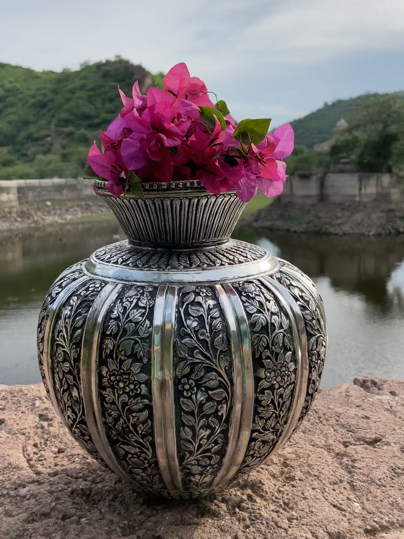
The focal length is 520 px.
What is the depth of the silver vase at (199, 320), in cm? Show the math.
Endpoints: (185, 183), (185, 498)
True size ≈ 30.3 cm
Size in pixels = 498 - 183 = 315 px
Depth = focal length × true size / size in pixels = 520 × 30.3 / 315 = 50.0 cm
